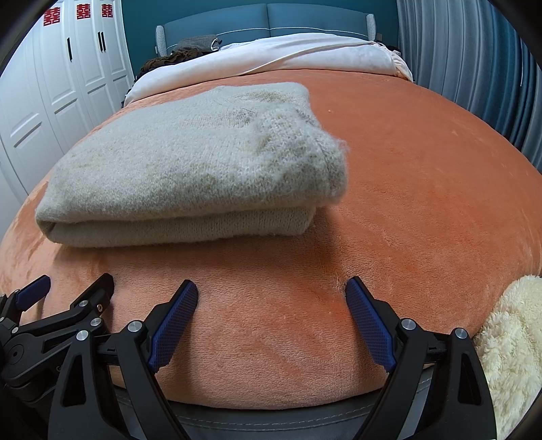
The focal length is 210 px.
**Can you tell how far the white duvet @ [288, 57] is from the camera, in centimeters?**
I'd estimate 77.7 cm.

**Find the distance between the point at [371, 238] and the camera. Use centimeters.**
12.4 cm or so.

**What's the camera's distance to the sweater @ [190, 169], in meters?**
It's roughly 0.091 m from the lens.

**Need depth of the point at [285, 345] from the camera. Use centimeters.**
8.9 cm or so.

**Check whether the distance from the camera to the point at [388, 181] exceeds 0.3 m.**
No.

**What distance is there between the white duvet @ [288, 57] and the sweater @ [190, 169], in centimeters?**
I get 106.8 cm.

